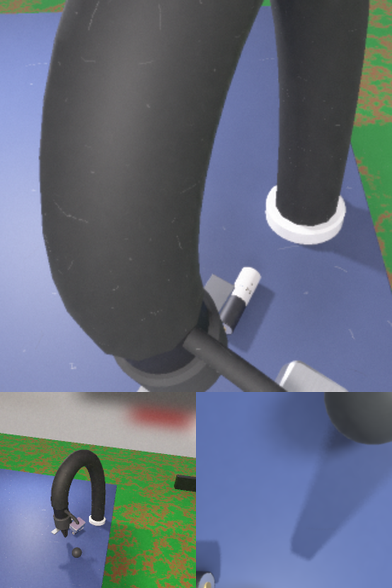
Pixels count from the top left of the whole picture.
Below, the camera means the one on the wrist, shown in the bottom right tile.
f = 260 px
| nearest pick (the ball at x=378, y=401, the spot at pixel x=306, y=503) | The ball at x=378, y=401. |
| depth reading for the spot at pixel x=354, y=506 | 14.3 cm. |
| the spot at pixel x=223, y=401 depth (from camera) | 14.7 cm. |
| the spot at pixel x=348, y=529 → the ball at x=378, y=401 length | 7.8 cm. |
